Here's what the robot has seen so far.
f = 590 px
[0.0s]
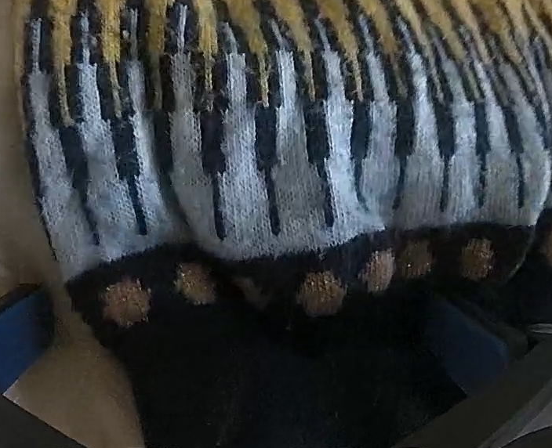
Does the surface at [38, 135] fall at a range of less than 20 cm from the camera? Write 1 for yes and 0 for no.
1
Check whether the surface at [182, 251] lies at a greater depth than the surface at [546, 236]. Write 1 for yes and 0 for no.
0
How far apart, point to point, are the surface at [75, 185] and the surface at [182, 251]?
About 2.5 cm, straight-line.
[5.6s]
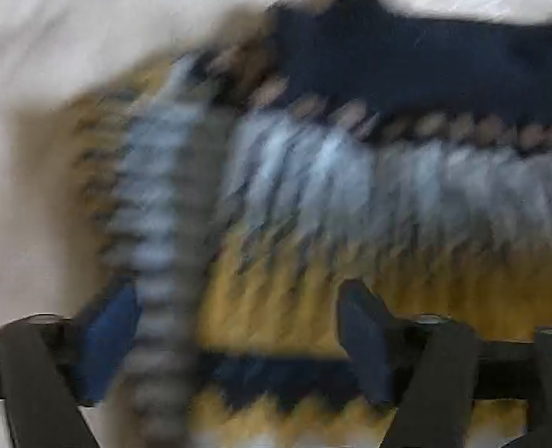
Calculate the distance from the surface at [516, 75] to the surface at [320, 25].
Estimated: 10.6 cm.
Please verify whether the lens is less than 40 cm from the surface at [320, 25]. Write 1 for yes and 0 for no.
1
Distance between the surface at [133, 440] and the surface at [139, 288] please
That's roughly 5.3 cm.
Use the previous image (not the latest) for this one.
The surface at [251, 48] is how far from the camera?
About 12.5 cm from the camera.
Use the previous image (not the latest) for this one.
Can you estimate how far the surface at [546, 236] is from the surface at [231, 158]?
It's about 8.5 cm.
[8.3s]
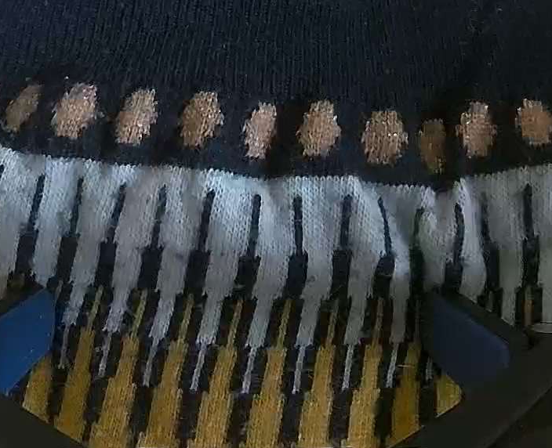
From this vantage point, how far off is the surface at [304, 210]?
Somewhere near 11.9 cm.
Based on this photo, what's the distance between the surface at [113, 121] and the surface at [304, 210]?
~4.4 cm
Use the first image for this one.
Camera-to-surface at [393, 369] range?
I'd say 12.9 cm.
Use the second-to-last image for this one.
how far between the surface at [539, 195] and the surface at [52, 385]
Approximately 21.4 cm.
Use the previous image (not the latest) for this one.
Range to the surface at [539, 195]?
The surface at [539, 195] sits about 23.3 cm away.
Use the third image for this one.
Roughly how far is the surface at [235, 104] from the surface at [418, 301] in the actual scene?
Best guess: 5.8 cm.
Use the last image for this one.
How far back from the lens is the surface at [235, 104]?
About 12.2 cm.
